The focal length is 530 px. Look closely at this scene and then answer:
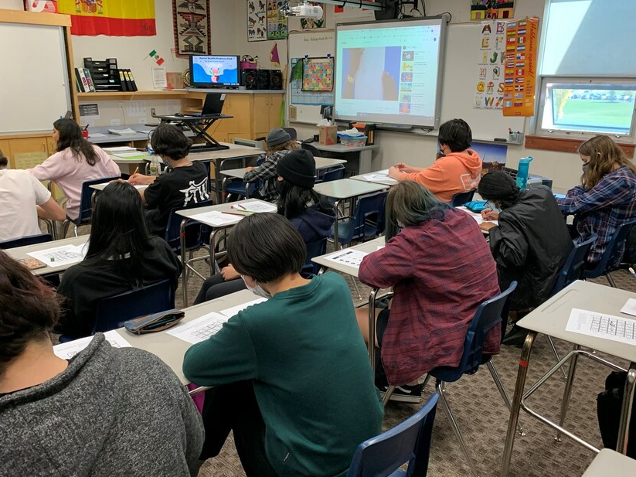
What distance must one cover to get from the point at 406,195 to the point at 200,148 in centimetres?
425

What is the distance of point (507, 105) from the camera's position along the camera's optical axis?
5.62m

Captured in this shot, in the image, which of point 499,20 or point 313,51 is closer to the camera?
point 499,20

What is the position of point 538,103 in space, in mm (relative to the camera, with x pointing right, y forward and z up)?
(2312, 5558, 1420)

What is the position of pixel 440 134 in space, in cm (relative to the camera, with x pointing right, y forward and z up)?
(92, 398, 78)

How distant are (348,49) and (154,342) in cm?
604

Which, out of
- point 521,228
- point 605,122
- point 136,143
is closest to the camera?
point 521,228

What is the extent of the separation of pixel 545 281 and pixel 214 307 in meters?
1.76

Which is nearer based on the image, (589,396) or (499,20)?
(589,396)

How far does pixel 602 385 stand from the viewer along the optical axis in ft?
9.46

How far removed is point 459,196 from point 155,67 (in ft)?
17.6

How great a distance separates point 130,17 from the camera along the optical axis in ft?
23.8

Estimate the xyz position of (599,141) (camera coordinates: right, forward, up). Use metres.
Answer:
(1.88, 3.54, 0.65)

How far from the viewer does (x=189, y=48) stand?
26.1ft

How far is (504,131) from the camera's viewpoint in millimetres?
5776

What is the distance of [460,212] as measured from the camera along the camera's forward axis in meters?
2.07

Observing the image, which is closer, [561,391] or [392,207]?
[392,207]

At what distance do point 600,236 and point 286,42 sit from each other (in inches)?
224

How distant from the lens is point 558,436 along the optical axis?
7.96ft

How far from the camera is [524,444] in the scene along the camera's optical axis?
2368 mm

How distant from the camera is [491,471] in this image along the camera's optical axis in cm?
218

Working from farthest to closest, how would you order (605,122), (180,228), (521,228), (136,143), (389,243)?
(136,143), (605,122), (180,228), (521,228), (389,243)

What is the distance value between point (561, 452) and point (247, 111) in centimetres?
641
